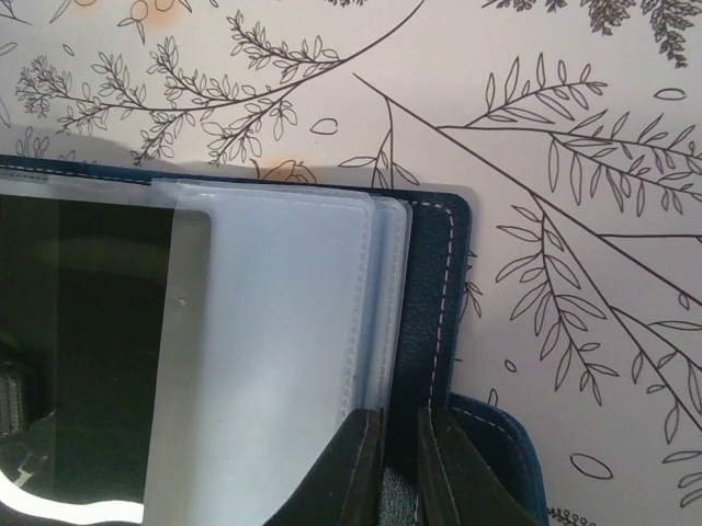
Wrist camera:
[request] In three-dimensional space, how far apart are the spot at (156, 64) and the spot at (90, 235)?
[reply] 2 inches
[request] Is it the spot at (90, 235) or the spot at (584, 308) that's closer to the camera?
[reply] the spot at (584, 308)
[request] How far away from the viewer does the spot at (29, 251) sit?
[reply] 5 inches
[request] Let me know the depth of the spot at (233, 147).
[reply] 5 inches
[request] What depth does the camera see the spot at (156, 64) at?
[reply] 5 inches
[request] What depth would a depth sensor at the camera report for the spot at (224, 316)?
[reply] 4 inches
